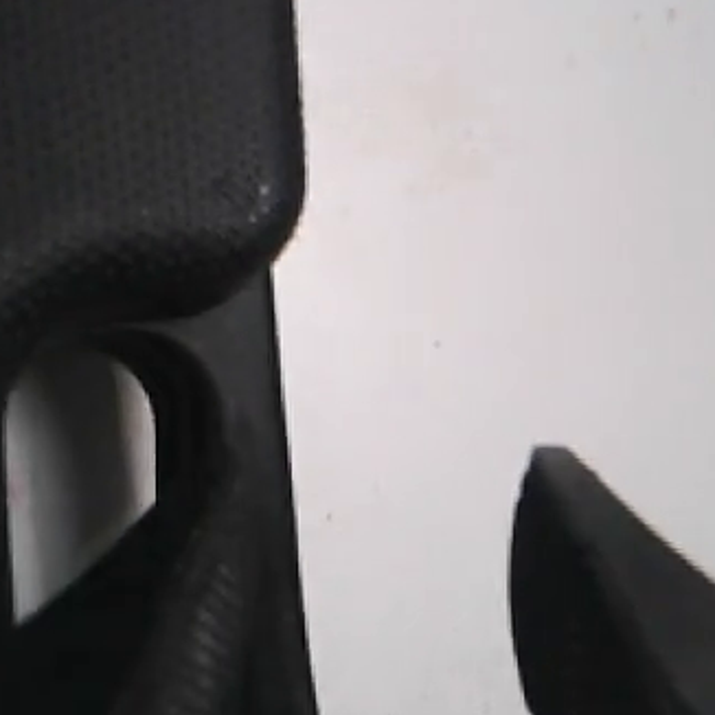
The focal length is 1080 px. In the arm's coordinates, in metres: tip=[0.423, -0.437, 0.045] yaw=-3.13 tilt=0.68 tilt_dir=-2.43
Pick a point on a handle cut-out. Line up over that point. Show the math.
Handle cut-out: at (71, 474)
Where the gripper would land: (164, 493)
Gap right in the image ≈ -0.018 m
Gap up in the image ≈ 0.005 m
Image right, in the arm's axes = (cos(yaw), sin(yaw)) = (cos(-3.13), sin(-3.13)) = (-1.000, -0.012)
Image up, in the arm's axes = (-sin(yaw), cos(yaw)) = (0.012, -1.000)
Move = gap right * image right + gap up * image up = -0.018 * (-1.000, -0.012) + 0.005 * (0.012, -1.000) = (0.018, -0.005) m
Target = tip + move = (0.423, -0.437) + (0.018, -0.005) = (0.441, -0.442) m
Distance to move = sqrt(0.018^2 + (-0.005)^2) = 0.019 m
Lined up before the move (within 0.02 m)? 0.019 < 0.02, so yes
